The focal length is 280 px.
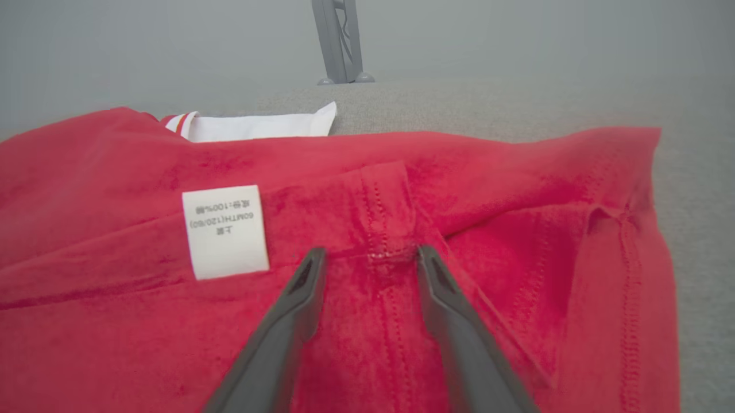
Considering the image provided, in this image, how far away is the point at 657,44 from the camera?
42.5cm

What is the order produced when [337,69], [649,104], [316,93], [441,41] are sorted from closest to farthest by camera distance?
[649,104] → [316,93] → [441,41] → [337,69]

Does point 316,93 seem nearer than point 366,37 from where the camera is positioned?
Yes

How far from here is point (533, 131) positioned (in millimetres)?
178

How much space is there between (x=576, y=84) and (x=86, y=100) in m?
0.99

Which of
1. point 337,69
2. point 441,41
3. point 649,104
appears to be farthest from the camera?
point 337,69

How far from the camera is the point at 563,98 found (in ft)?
0.67

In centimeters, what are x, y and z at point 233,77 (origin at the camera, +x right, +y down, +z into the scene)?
(-27.9, -31.6, 58.3)

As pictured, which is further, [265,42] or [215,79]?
[215,79]

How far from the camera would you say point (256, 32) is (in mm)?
510

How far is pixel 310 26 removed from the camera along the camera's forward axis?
19.33 inches

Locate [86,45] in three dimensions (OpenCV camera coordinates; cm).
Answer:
(-59.0, -38.7, 56.0)

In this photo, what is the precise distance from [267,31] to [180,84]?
0.839 feet

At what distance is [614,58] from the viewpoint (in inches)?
17.87

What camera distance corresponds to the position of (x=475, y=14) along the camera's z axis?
445 mm

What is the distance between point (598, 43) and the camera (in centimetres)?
44.4

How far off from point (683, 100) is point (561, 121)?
96 millimetres

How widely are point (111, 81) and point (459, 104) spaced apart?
2.658 ft

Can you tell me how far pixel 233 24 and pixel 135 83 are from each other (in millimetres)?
314

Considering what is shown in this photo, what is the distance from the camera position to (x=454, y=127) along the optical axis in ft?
0.63

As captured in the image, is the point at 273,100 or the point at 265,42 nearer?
the point at 273,100

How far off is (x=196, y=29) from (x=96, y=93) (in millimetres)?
369

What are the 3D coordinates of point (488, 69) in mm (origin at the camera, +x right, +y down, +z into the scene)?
(219, -290, 506)
